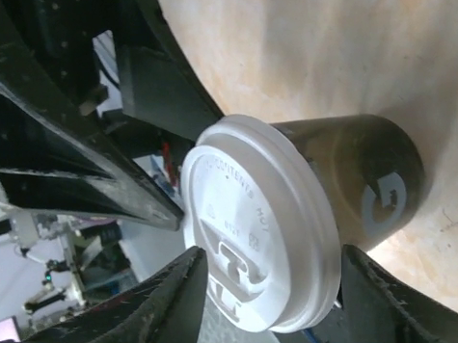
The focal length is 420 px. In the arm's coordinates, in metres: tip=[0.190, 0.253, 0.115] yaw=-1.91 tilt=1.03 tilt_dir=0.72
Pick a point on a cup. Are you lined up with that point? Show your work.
Cup: at (300, 188)
Where the gripper would land, going straight down: (273, 255)
Offset right in the image ≈ 0.002 m
Offset up in the image ≈ 0.024 m
Image right, in the arm's axes = (cos(yaw), sin(yaw)) = (cos(-1.91), sin(-1.91)) = (-0.333, -0.943)
Image up, in the arm's axes = (-sin(yaw), cos(yaw)) = (0.943, -0.333)
Move = offset right · image right + offset up · image up = 0.002 · (-0.333, -0.943) + 0.024 · (0.943, -0.333) = (0.022, -0.010) m
New position = tip + move = (0.190, 0.253) + (0.022, -0.010) = (0.212, 0.243) m
Distance to move = √(0.022² + (-0.010)²) = 0.024 m
Lined up (within 0.02 m)? 0.024 ≥ 0.02, so no
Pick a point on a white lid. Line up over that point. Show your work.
White lid: at (259, 222)
Where the gripper would land, going straight down: (273, 255)
Offset right in the image ≈ -0.006 m
Offset up in the image ≈ 0.011 m
Image right, in the arm's axes = (cos(yaw), sin(yaw)) = (cos(-1.91), sin(-1.91)) = (-0.333, -0.943)
Image up, in the arm's axes = (-sin(yaw), cos(yaw)) = (0.943, -0.333)
Move = offset right · image right + offset up · image up = -0.006 · (-0.333, -0.943) + 0.011 · (0.943, -0.333) = (0.012, 0.002) m
New position = tip + move = (0.190, 0.253) + (0.012, 0.002) = (0.202, 0.255) m
Distance to move = √(0.012² + 0.002²) = 0.012 m
Lined up already (within 0.02 m)? 0.012 < 0.02, so yes
